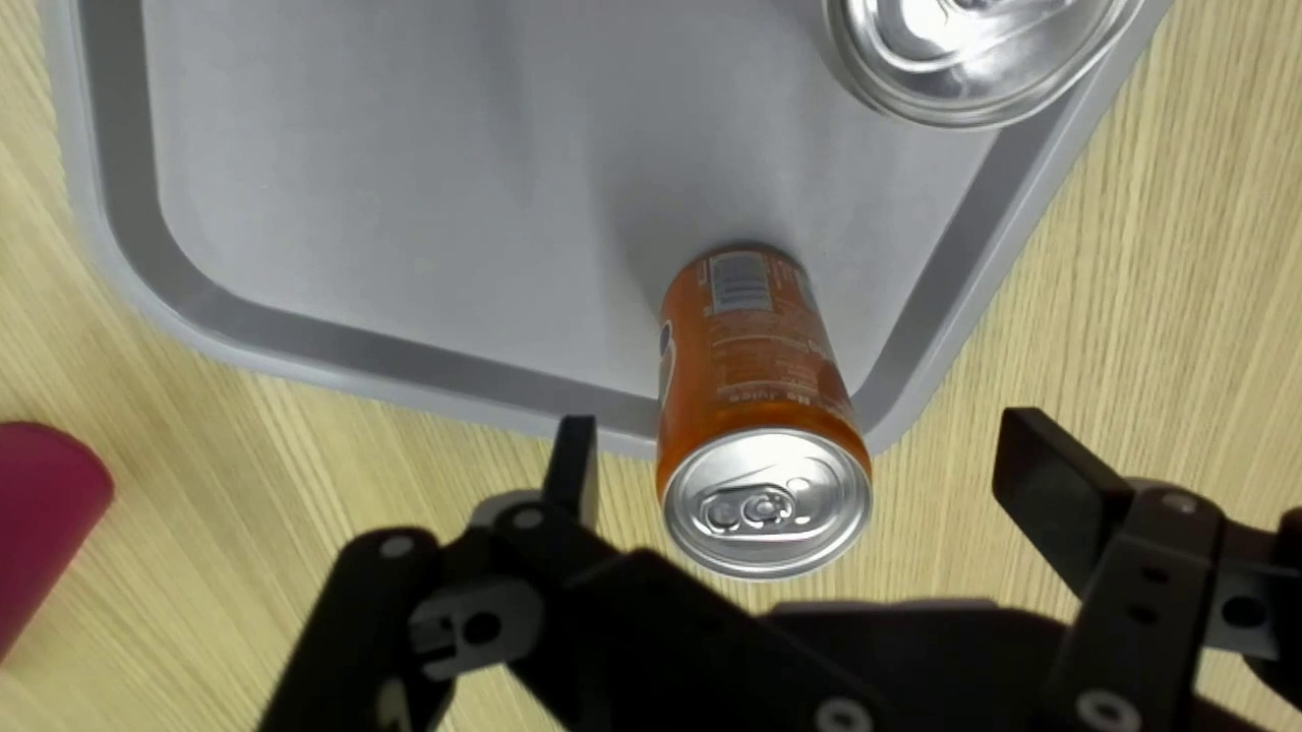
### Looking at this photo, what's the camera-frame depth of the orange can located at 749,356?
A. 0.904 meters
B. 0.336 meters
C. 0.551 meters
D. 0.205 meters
D. 0.205 meters

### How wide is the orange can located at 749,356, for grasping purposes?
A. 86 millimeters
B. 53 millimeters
B. 53 millimeters

